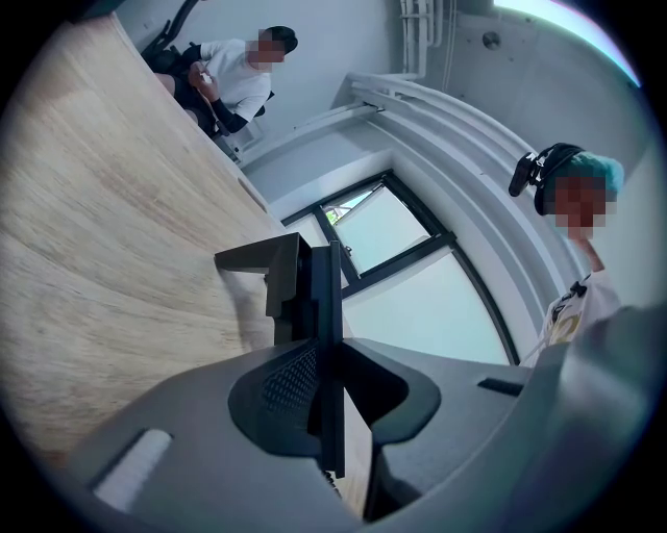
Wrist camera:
(1) depth from camera for point column 389, row 148
Solution: 122.9 centimetres
(2) Along the viewing direction, how far away is point column 370, row 169?
Solution: 135.8 centimetres
(3) Of point column 364, row 134 and point column 451, row 249, which sits deeper in the scene?
Solution: point column 364, row 134
(4) Estimate the camera's range to point column 444, row 315.
Solution: 100.0 centimetres
(5) What distance separates point column 228, row 166 from the camera?
Solution: 25.7 centimetres
(6) What depth does the camera see point column 479, row 245 at?
Solution: 85.6 centimetres
(7) how far point column 228, row 166 from point column 370, row 169
Solution: 143.3 centimetres
